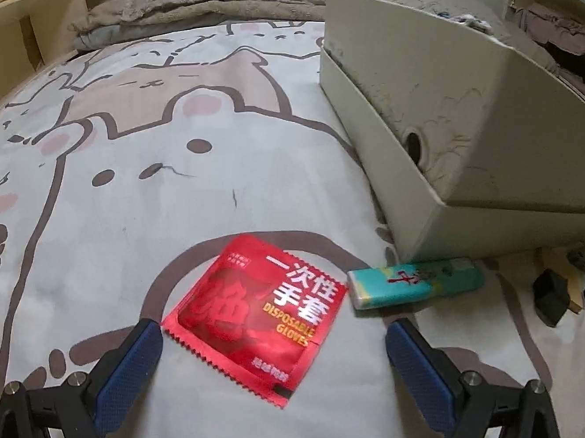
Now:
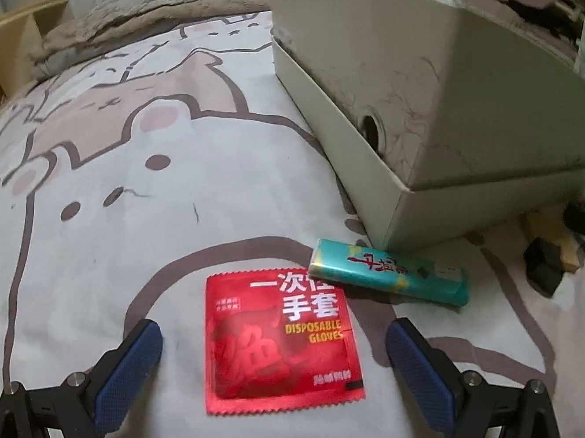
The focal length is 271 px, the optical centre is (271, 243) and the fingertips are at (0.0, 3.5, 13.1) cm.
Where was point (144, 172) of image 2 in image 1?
[184, 153]
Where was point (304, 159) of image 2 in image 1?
[341, 165]
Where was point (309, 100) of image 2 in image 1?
[353, 111]
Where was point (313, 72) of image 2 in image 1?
[361, 85]
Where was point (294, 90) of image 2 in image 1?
[338, 100]
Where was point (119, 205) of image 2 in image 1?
[156, 179]
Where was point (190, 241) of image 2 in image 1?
[224, 224]
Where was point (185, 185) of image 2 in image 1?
[224, 172]
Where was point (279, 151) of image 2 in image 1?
[318, 155]
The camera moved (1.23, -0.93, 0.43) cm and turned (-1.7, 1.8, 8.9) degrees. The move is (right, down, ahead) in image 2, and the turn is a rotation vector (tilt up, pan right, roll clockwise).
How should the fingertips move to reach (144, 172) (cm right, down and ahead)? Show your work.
In image 1: (184, 153)
Lens distortion: too large to triangulate
Estimated depth ~ 18.0 cm
Right of the camera ~ -9.5 cm
Down from the camera ~ -5.3 cm
Offset = (right, down, depth) - fingertips = (-9.5, -5.3, 18.0) - (0.0, 3.5, 13.1) = (-9.5, -8.8, 4.9) cm
Would closing now pinch that exact spot? no
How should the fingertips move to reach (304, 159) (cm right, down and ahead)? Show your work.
In image 1: (341, 165)
Lens distortion: too large to triangulate
Estimated depth ~ 17.5 cm
Right of the camera ~ 2.2 cm
Down from the camera ~ -5.7 cm
Offset = (right, down, depth) - fingertips = (2.2, -5.7, 17.5) - (0.0, 3.5, 13.1) = (2.2, -9.2, 4.4) cm
Would closing now pinch that exact spot? no
